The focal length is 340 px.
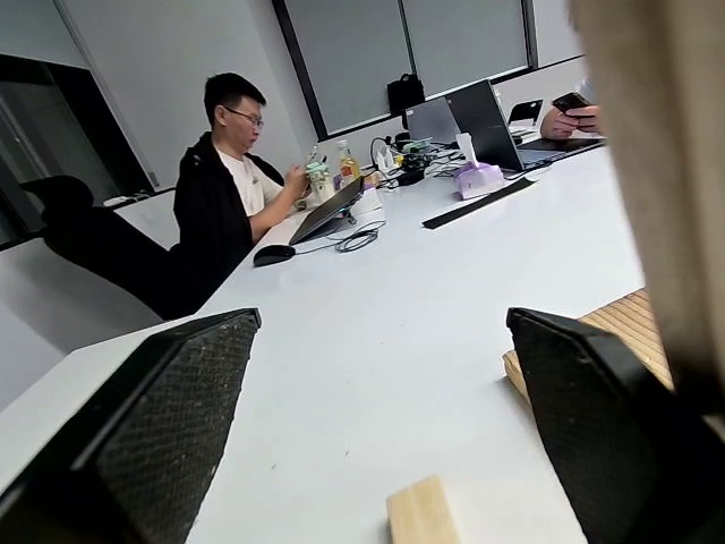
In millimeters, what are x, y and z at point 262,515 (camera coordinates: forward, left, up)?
(249, 81, -159)

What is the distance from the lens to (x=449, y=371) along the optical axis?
32.4 centimetres

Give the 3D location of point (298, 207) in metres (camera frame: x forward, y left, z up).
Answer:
(1.180, 0.261, 0.299)

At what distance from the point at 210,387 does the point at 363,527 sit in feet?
0.65

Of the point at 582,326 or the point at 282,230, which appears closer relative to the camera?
the point at 582,326

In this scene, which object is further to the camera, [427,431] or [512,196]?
[512,196]

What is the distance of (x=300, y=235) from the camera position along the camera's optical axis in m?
0.88

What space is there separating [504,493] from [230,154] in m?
1.20

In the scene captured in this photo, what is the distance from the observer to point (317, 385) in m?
0.36

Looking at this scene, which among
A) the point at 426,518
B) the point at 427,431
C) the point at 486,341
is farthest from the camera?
the point at 486,341

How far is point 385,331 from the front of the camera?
41.6cm

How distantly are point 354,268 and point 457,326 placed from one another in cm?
29.7

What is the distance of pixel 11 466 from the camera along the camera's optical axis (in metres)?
0.39

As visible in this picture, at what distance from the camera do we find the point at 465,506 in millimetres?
214

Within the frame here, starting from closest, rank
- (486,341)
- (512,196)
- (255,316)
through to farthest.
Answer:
(255,316), (486,341), (512,196)

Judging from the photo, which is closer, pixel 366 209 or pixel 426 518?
pixel 426 518

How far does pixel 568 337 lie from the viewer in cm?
7.0

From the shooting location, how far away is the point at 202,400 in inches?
2.78

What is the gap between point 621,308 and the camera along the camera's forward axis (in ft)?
0.78

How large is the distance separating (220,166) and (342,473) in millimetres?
1044

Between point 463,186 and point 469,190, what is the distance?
1.8 centimetres

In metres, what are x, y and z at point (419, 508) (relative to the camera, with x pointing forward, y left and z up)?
(0.197, -0.026, -0.122)

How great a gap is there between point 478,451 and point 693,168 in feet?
0.77
